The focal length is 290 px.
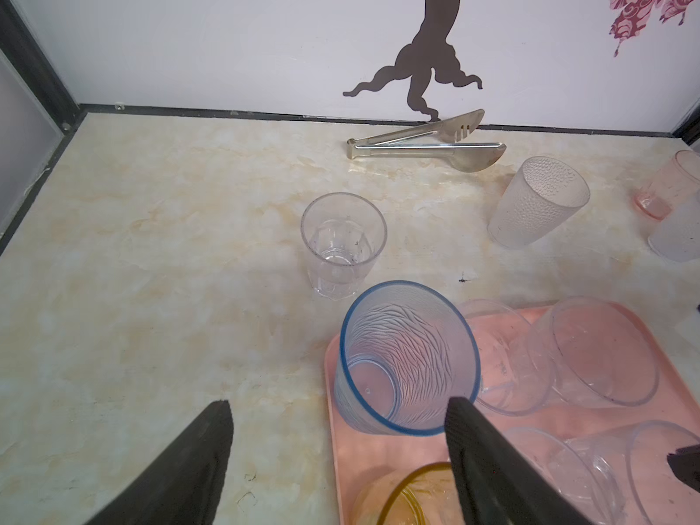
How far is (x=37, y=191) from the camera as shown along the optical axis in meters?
0.353

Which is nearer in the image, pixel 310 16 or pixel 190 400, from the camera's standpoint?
pixel 190 400

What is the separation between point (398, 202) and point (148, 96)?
0.448 m

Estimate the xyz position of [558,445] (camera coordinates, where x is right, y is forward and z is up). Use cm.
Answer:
(19.7, 29.6, -16.2)

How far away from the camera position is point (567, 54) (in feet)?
1.683

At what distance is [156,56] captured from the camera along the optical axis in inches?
16.71

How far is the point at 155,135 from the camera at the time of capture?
42.7 cm

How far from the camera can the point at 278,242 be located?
1.199ft

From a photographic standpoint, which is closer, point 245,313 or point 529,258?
point 245,313

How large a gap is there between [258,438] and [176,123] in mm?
444

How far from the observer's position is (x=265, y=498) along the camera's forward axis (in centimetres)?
24.4

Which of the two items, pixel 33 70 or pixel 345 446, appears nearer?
pixel 345 446

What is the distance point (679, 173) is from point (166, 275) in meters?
0.689

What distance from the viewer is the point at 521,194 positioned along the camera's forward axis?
1.125ft

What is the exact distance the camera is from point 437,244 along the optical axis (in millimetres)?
399

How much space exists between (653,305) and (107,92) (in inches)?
33.39

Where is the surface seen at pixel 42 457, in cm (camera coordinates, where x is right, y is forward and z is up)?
(-25.1, 23.4, -14.8)
